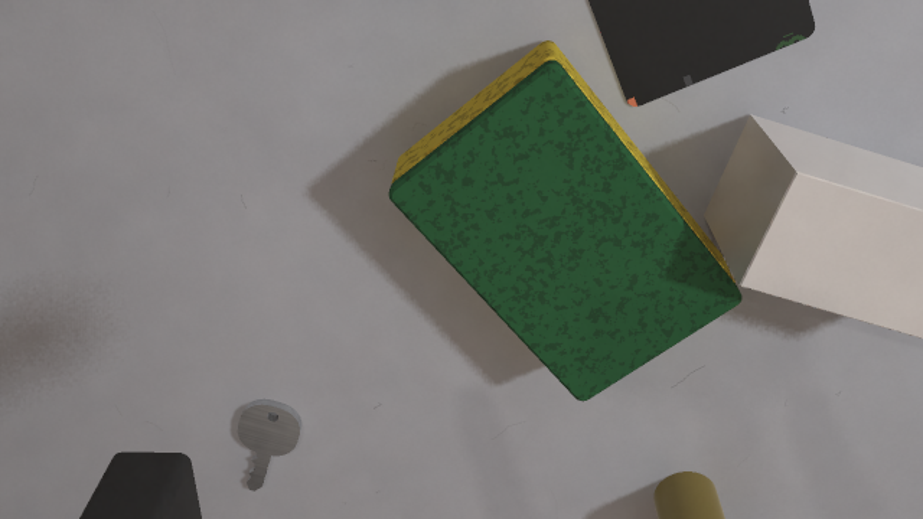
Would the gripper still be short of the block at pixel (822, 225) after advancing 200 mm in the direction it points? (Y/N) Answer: N
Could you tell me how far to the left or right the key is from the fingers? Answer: left 83 mm
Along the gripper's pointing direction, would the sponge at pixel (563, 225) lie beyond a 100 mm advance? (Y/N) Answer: Y
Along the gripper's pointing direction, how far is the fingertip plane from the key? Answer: ~165 mm
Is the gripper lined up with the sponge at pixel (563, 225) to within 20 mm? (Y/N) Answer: N
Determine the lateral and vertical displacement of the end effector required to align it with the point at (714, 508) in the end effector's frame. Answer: right 69 mm, down 138 mm
